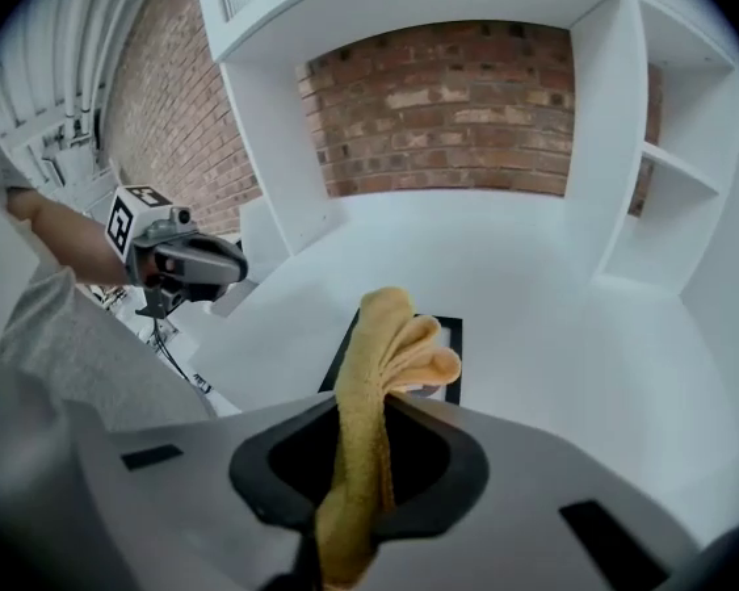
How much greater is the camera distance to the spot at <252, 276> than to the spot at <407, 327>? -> ~79cm
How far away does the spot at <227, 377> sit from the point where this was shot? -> ~26cm
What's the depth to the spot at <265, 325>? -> ~33cm
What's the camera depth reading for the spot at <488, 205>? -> ~45cm
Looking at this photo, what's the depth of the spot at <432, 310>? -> ~28cm
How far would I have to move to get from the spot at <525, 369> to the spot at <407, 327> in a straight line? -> ~19cm
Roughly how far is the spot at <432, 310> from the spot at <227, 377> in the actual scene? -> ~33cm
